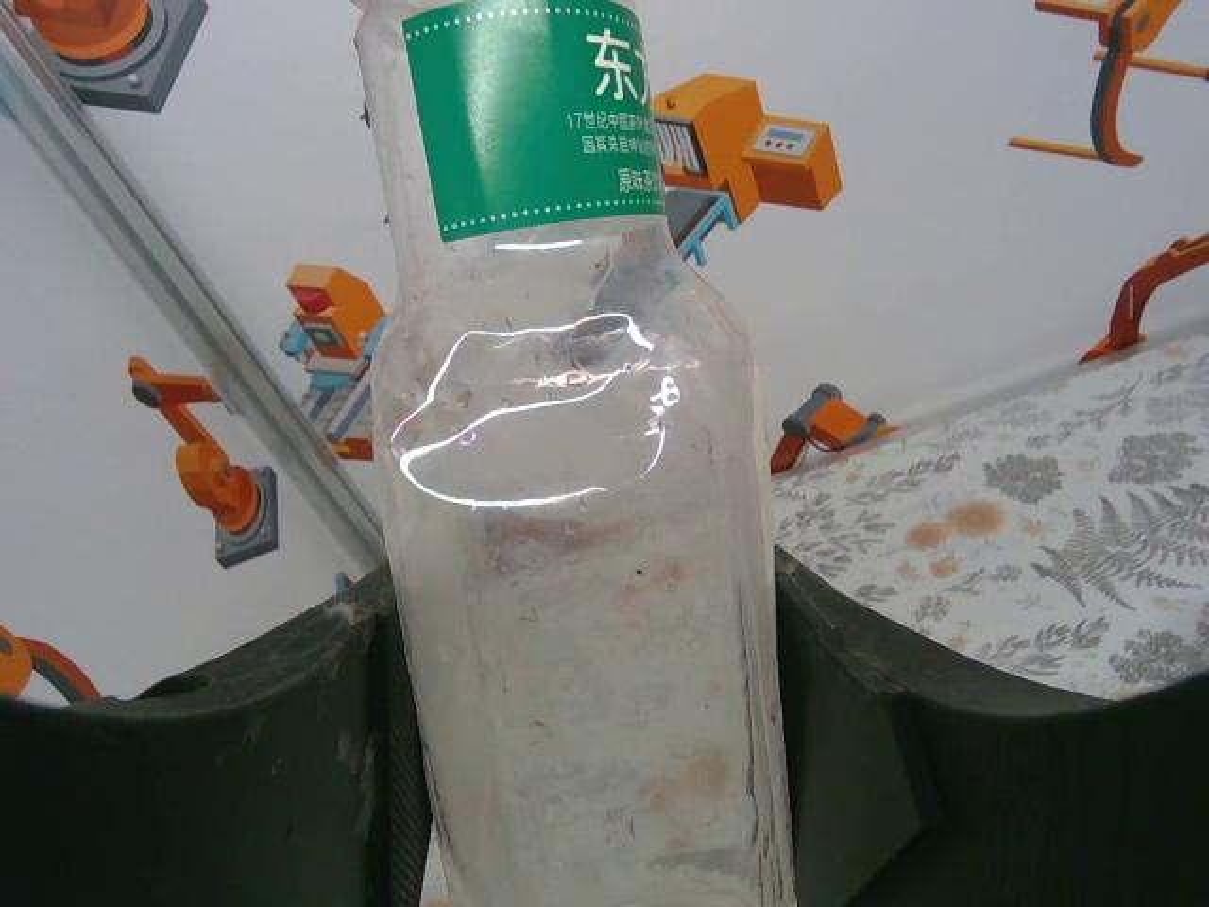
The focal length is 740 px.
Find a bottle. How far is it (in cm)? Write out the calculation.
Location: (567, 378)
Opposite edges: (380, 465), (763, 441)
Size in pixels = sqrt((763 - 380)^2 + (465 - 441)^2) = 384 px
Real size: about 5.2 cm
Depth = focal length * real size / size in pixels = 740 * 5.2 / 384 = 10.0 cm
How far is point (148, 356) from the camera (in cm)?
55.7
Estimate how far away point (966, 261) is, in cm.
65.8
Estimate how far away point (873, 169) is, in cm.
61.0
